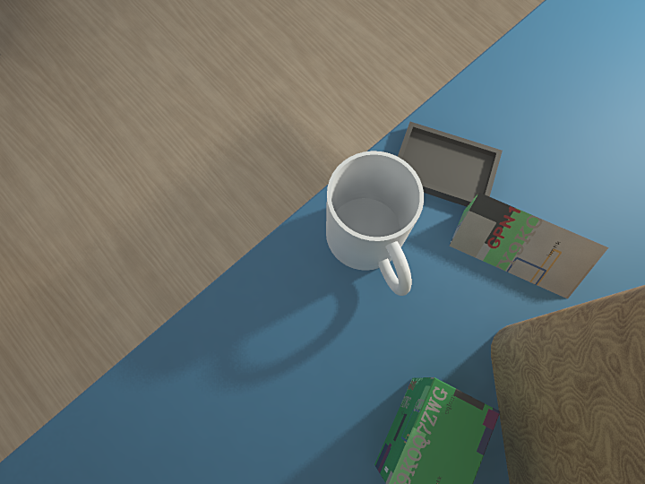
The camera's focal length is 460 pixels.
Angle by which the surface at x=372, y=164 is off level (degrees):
90 degrees
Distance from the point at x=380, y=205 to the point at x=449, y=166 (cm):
8 cm
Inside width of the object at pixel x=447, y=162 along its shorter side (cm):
5 cm
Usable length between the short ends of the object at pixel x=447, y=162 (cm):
8 cm
